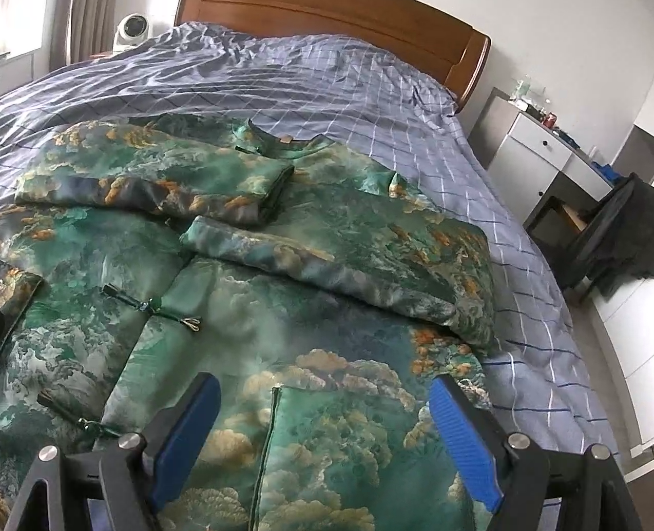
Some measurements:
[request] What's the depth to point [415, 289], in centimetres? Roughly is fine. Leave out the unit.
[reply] 27
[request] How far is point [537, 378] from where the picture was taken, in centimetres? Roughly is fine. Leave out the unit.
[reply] 27
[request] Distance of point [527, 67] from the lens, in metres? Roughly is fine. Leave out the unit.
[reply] 1.39
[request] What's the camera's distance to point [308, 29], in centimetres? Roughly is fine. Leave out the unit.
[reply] 140
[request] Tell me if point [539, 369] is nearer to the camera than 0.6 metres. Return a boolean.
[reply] True
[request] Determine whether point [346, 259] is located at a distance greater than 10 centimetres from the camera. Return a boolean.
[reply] True
